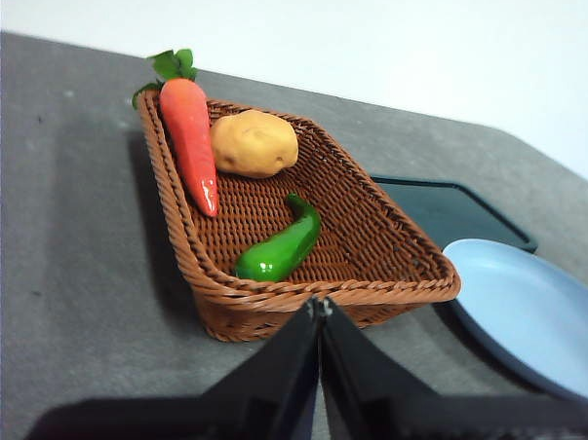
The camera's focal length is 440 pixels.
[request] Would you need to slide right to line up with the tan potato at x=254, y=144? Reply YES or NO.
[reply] NO.
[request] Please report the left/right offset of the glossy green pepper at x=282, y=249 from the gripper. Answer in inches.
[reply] Left by 1.0 inches.
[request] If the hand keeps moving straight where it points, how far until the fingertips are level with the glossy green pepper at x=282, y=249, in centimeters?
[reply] 17.3 centimeters.
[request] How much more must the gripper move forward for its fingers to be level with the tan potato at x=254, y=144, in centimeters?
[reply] 30.1 centimeters.
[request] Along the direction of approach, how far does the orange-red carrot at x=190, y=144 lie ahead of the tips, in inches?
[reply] 10.5 inches.
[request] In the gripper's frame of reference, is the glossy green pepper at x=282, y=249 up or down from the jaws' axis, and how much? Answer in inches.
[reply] Down by 2.1 inches.
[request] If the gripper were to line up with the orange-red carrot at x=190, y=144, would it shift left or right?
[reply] Left.
